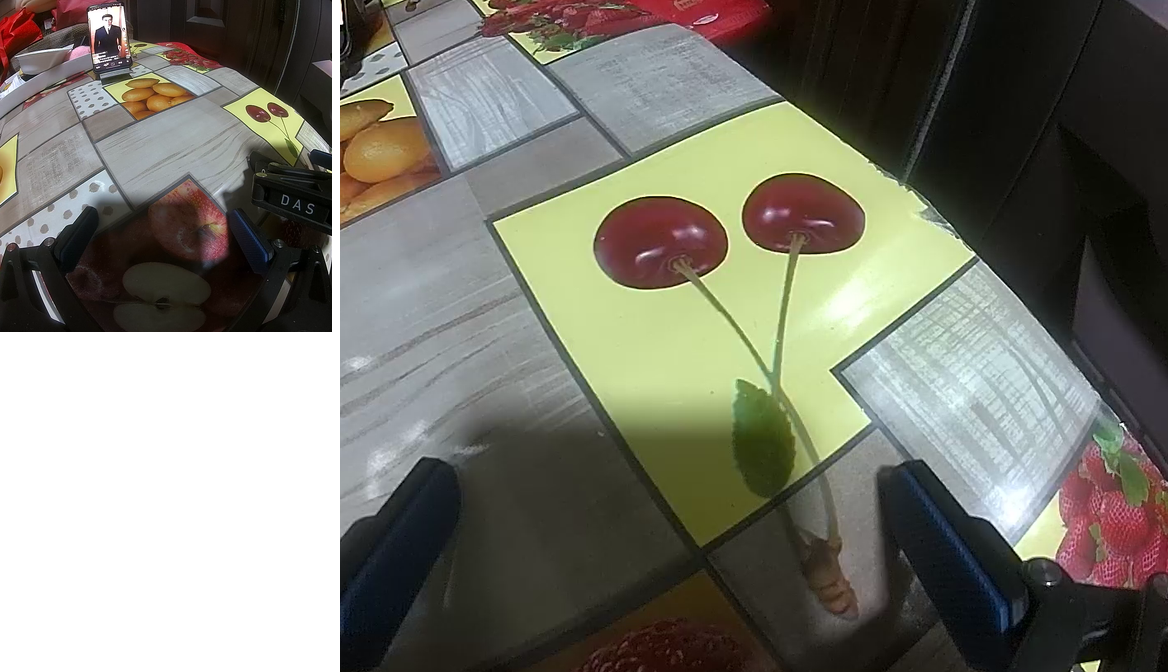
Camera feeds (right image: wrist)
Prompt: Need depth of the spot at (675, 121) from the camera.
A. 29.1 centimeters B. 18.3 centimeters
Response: B.

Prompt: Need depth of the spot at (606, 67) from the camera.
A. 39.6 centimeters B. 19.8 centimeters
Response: B.

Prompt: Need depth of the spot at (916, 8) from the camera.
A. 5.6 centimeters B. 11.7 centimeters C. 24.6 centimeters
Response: C.

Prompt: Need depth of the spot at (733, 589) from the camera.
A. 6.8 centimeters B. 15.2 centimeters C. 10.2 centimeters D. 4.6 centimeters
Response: C.

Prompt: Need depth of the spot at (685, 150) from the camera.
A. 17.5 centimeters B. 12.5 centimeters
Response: A.

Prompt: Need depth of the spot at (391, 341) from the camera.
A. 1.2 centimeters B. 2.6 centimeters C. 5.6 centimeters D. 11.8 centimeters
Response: D.

